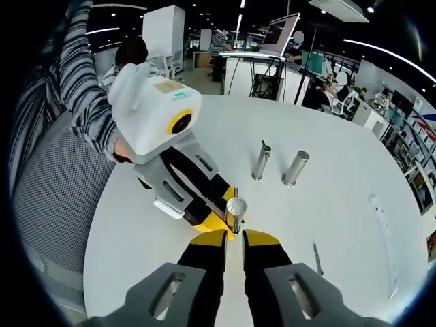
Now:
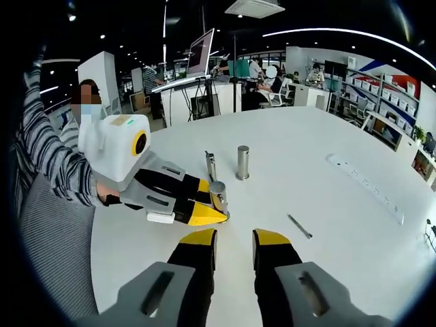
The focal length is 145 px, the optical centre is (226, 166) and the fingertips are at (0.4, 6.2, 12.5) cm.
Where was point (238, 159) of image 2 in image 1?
[292, 163]
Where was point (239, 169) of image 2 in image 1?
[289, 172]
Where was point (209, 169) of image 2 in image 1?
[258, 164]
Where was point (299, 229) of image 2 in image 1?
[316, 262]
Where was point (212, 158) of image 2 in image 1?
[268, 153]
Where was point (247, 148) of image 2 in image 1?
[307, 157]
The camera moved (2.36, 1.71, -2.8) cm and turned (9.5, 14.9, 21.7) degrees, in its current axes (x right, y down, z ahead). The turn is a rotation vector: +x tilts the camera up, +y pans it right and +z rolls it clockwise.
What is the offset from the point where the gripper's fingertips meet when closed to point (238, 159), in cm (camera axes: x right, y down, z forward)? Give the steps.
Same point in image 1: (292, 163)
Lens distortion: too large to triangulate
Depth ≈ 25.7 cm
Right of the camera = (x - centre x) * depth / focal length = (238 - 226) * 25.7 / 145 = 2.1 cm
Down from the camera = (y - centre y) * depth / focal length = (159 - 166) * 25.7 / 145 = -1.2 cm
Offset = (right, down, depth) - fingertips = (2.1, -1.2, 25.7) - (0.4, 6.2, 12.5) = (1.7, -7.4, 13.2) cm
Is that point where the fingertips would close? no
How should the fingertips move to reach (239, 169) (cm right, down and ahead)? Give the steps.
Same point in image 1: (289, 172)
Lens distortion: too large to triangulate
Depth ≈ 26.5 cm
Right of the camera = (x - centre x) * depth / focal length = (239 - 226) * 26.5 / 145 = 2.4 cm
Down from the camera = (y - centre y) * depth / focal length = (169 - 166) * 26.5 / 145 = 0.5 cm
Offset = (right, down, depth) - fingertips = (2.4, 0.5, 26.5) - (0.4, 6.2, 12.5) = (2.0, -5.7, 14.0) cm
Is that point where the fingertips would close? no
